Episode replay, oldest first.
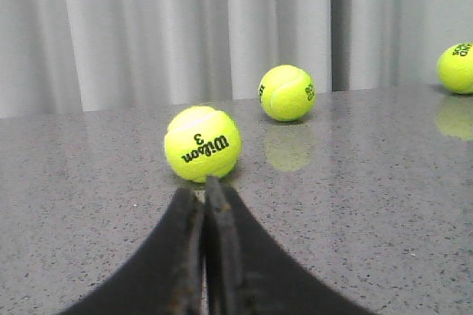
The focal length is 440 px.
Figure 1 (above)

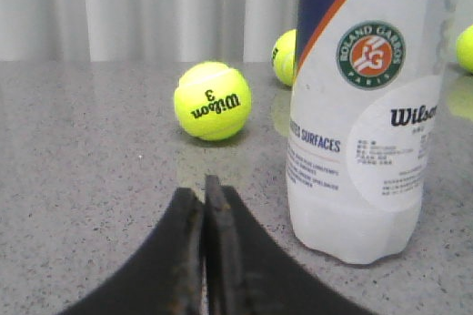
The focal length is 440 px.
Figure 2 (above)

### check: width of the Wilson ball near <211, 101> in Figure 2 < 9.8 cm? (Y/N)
Y

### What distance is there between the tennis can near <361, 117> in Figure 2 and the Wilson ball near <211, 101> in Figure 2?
about 16.6 cm

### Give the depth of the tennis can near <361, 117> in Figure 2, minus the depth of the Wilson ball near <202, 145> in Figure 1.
-15.9 cm

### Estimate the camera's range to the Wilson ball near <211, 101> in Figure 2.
about 36.1 cm

